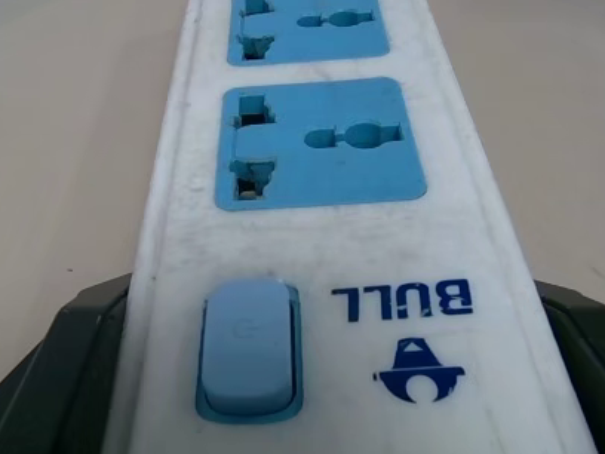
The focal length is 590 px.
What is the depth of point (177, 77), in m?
0.11
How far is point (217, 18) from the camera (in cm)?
12.8
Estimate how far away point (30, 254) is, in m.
0.14
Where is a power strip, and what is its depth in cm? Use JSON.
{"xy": [343, 392], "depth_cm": 6.7}
